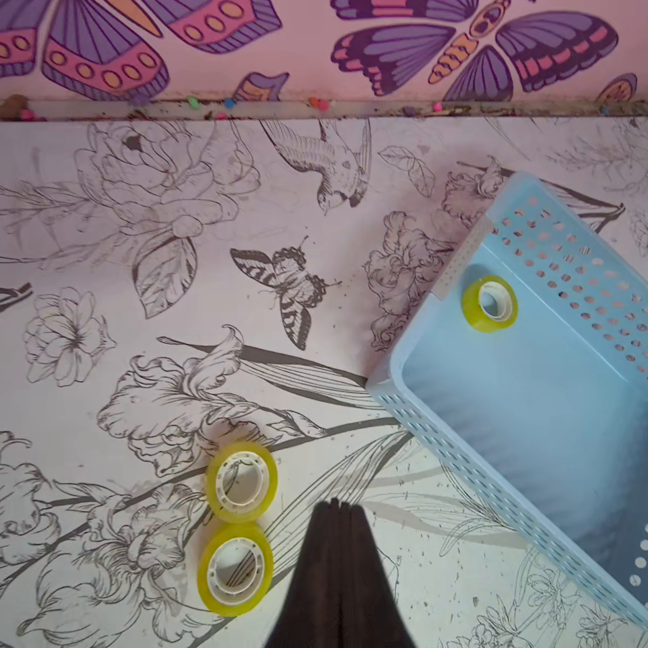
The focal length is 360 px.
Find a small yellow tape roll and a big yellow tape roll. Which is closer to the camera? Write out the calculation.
Small yellow tape roll: pixel (489, 291), depth ≈ 34.8 cm
Big yellow tape roll: pixel (241, 471), depth ≈ 26.3 cm
Depths: 26.3 < 34.8
Answer: big yellow tape roll
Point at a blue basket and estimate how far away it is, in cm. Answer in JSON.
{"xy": [586, 412], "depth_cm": 35.3}
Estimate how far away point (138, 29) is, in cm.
27.7
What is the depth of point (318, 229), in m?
0.327
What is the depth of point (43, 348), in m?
0.250
